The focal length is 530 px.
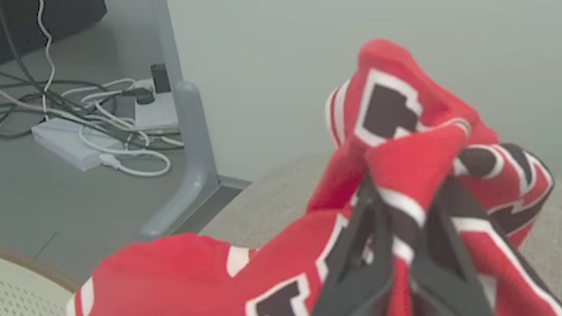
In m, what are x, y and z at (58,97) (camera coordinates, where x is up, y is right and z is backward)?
(0.138, -0.491, -1.351)

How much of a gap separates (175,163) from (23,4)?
0.840 metres

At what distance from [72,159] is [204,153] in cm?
37.6

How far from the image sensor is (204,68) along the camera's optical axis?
81.1cm

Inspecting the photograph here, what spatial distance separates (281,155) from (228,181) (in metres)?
0.126

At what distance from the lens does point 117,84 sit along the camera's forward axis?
1.479 meters

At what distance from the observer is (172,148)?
3.784ft

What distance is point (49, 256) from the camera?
93.0 centimetres

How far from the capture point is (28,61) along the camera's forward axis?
5.473ft

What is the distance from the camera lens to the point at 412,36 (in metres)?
0.628

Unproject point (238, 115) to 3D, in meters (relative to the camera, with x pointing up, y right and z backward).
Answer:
(0.063, -0.059, -0.832)

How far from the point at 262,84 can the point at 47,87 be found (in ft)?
2.780

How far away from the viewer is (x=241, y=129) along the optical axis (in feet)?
2.770

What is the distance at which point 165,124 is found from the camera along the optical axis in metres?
1.222

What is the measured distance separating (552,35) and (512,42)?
0.046 m

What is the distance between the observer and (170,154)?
1136 millimetres

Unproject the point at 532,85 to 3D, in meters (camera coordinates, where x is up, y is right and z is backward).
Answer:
(0.088, 0.295, -0.588)
